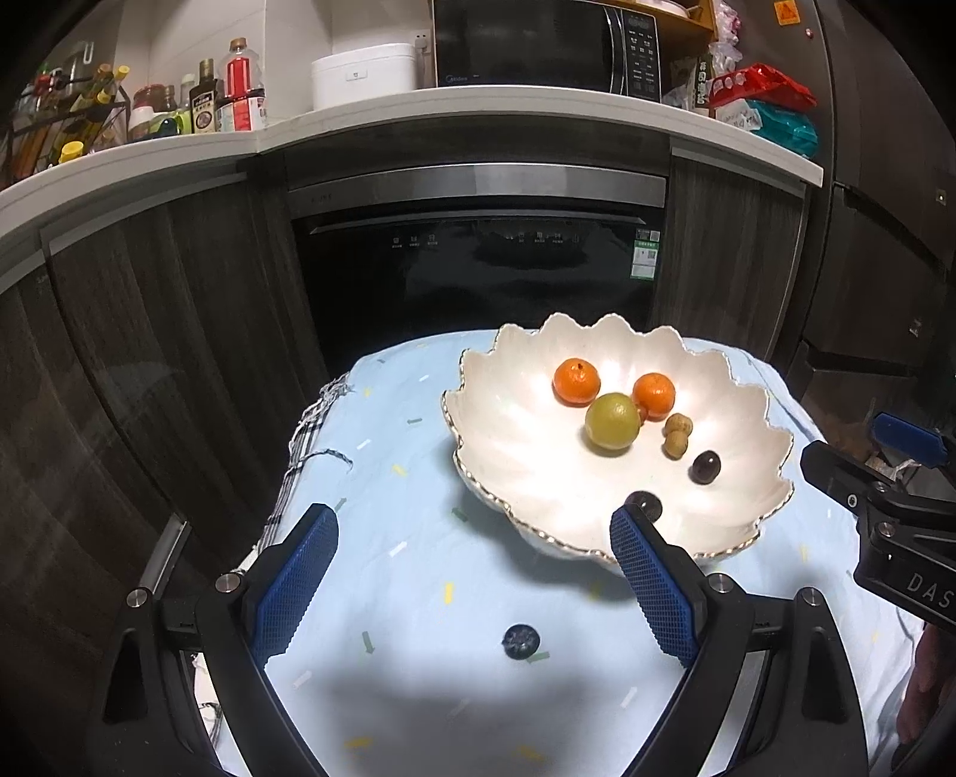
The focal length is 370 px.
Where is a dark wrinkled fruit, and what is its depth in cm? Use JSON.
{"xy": [652, 500], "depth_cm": 22.9}
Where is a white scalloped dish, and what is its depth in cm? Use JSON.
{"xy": [523, 454], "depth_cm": 29.9}
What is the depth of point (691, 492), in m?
0.25
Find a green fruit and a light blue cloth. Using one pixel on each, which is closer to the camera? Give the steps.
Green fruit: at (612, 422), depth ≈ 27.4 cm
Light blue cloth: at (436, 700), depth ≈ 15.6 cm
Compare the depths: 15.6 < 27.4
Closer: light blue cloth
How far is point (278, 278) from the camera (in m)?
0.53
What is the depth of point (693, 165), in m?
0.39
